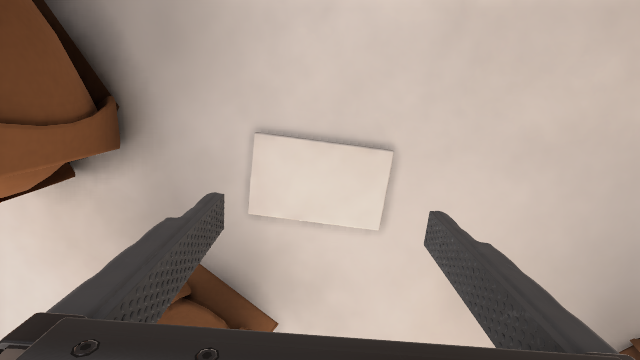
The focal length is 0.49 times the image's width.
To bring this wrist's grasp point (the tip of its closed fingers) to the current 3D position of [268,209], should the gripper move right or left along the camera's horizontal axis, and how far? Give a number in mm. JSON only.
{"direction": "left", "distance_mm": 54}

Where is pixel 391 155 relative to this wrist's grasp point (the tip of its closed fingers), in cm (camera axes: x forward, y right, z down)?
(9.1, 6.2, -4.8)

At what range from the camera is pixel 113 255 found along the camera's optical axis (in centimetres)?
33.1

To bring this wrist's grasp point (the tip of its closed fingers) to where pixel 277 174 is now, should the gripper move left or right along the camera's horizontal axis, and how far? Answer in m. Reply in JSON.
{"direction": "left", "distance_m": 0.044}

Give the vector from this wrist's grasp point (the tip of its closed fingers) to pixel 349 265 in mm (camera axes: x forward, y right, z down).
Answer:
(125, 26, 62)

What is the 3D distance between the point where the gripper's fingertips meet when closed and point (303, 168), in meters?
0.104

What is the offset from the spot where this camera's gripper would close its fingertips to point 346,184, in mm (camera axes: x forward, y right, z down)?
(98, 21, -21)

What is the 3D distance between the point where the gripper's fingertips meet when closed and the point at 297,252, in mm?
133

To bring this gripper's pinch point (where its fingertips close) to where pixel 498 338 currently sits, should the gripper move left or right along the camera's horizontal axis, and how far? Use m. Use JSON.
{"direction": "right", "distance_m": 0.064}

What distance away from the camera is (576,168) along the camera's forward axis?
30.4cm

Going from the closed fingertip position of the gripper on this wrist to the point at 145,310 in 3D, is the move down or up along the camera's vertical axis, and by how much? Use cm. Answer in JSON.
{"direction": "down", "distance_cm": 2.0}

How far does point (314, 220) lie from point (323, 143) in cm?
7.5

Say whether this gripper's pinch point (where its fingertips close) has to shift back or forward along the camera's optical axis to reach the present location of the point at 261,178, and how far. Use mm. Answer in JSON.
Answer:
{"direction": "forward", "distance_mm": 98}

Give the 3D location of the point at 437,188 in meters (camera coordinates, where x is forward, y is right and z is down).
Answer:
(0.310, 0.113, 0.008)

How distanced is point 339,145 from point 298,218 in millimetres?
81

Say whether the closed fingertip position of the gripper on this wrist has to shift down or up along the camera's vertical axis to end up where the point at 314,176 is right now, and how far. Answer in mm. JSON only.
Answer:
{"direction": "up", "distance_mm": 29}

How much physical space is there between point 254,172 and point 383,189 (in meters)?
0.122

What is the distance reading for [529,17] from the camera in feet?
0.897

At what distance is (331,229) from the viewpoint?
32.2cm

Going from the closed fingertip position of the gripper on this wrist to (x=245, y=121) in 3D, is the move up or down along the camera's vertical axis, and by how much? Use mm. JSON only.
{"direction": "up", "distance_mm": 79}
